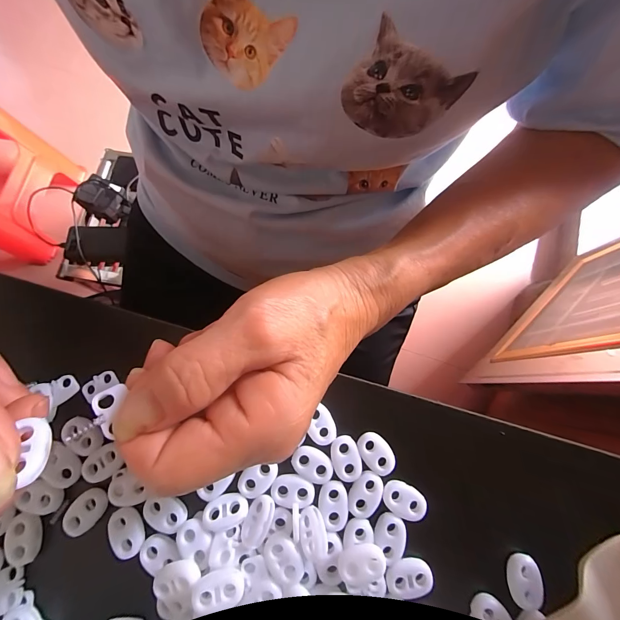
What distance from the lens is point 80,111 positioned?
4.187ft

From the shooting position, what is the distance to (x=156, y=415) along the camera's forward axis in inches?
4.27

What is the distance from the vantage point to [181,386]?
0.339ft

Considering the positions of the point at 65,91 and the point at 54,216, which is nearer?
the point at 54,216

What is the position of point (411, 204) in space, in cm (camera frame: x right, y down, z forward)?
(8.8, -9.2, 27.1)

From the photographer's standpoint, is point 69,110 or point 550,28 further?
point 69,110

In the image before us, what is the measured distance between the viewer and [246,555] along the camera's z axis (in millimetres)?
156

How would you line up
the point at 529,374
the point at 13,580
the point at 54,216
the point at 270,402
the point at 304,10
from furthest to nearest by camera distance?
the point at 54,216
the point at 529,374
the point at 13,580
the point at 304,10
the point at 270,402

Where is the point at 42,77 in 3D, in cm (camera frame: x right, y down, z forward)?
(-100.5, -87.5, 116.4)

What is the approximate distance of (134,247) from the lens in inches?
15.60

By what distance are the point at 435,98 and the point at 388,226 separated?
0.407 feet

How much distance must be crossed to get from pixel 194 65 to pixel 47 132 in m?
1.507

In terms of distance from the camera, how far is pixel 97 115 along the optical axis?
1320 millimetres

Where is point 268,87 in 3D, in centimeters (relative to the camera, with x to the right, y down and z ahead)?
(-2.1, -11.2, 15.6)

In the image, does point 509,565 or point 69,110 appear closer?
point 509,565

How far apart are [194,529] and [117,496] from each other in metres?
0.044

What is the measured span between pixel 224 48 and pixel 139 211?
277mm

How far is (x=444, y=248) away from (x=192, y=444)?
149mm

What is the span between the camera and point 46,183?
93.9cm

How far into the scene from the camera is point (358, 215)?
0.862 feet

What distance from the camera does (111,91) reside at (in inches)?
52.16

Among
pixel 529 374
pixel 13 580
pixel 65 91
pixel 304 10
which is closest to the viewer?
pixel 304 10

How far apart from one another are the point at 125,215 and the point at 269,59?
661 millimetres
